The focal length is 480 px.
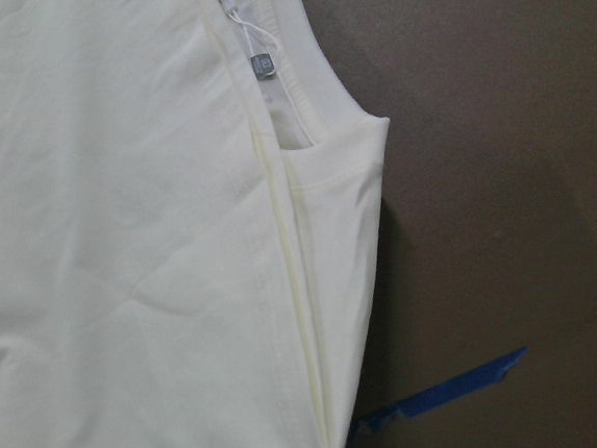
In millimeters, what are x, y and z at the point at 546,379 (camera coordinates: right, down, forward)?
(121, 76, 235)

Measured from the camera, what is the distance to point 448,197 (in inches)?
9.96

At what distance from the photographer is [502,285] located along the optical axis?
244 millimetres

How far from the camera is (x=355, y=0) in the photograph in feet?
0.899

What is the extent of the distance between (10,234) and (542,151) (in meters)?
0.316

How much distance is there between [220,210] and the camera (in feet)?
0.897

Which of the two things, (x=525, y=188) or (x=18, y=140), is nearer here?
(x=525, y=188)

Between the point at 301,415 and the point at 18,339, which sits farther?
the point at 18,339

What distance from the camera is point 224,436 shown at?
0.241 m

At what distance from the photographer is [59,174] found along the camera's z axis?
0.996 ft

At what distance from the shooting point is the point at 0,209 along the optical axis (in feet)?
1.016

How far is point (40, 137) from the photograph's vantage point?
1.015 feet

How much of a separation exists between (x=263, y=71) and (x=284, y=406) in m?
0.182

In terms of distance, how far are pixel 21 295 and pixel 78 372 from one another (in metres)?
0.063

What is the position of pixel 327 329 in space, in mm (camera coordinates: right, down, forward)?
(12, 43, 195)

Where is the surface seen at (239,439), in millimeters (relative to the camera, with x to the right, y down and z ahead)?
(-29, 106, 236)

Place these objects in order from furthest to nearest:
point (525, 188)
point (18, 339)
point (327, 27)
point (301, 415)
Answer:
point (18, 339)
point (327, 27)
point (525, 188)
point (301, 415)

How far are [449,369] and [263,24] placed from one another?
0.714ft

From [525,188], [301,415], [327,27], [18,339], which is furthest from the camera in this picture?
[18,339]

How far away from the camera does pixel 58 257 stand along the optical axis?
0.976 ft

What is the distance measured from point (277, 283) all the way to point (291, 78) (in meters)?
0.118

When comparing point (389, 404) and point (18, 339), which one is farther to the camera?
point (18, 339)

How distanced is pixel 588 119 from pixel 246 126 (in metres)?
0.177
